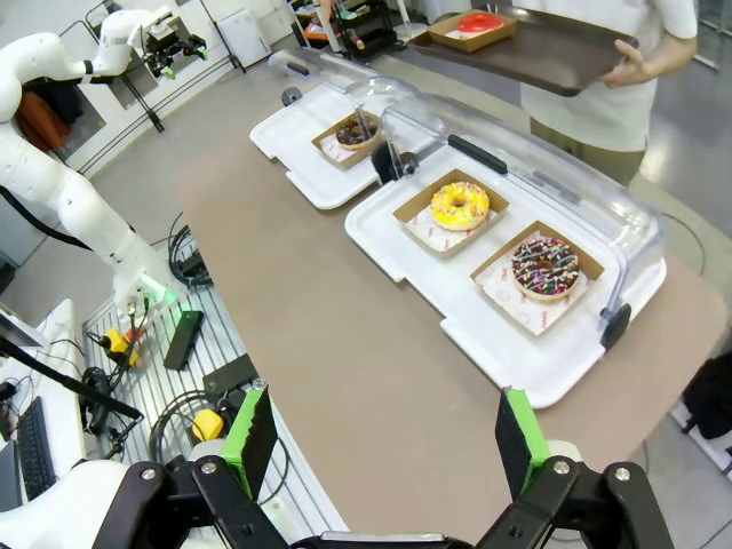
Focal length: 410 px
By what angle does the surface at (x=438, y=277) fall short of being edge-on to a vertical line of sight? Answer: approximately 89 degrees
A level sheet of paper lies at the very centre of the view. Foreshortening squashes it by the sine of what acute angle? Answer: approximately 50 degrees
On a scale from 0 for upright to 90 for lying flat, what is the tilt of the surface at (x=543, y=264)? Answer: approximately 82 degrees
